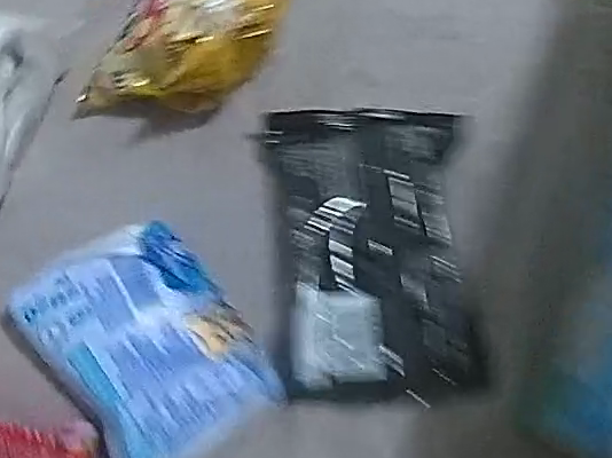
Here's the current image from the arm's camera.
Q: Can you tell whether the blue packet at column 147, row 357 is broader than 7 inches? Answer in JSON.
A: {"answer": false}
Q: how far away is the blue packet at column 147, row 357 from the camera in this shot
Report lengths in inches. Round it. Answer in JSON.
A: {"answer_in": 11}
